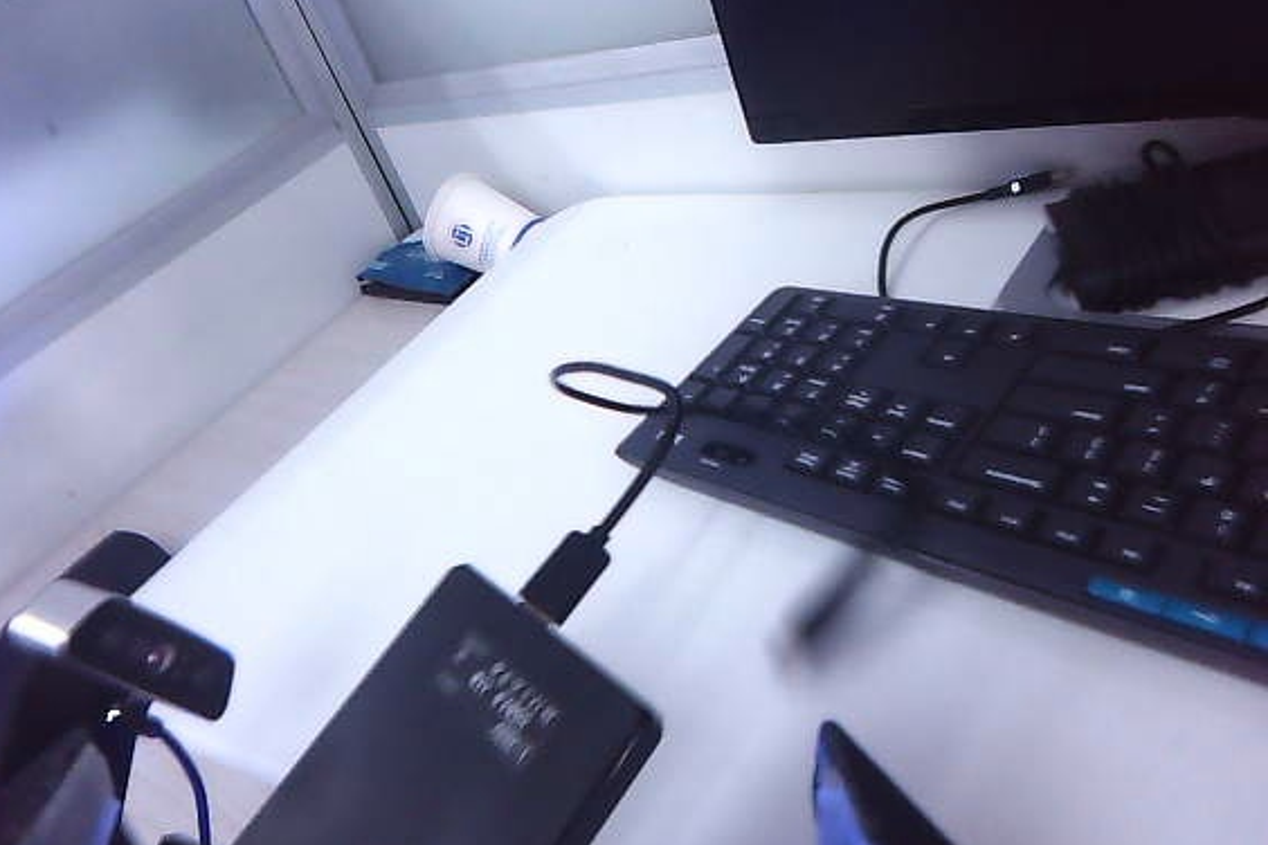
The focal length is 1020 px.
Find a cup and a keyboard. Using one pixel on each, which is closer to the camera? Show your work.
Cup: at (475, 225), depth ≈ 79.4 cm
Keyboard: at (1071, 468), depth ≈ 36.3 cm
Comparison: 36.3 < 79.4
Closer: keyboard
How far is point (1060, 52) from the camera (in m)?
0.422
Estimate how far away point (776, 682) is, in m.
0.362
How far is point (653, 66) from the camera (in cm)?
68.2
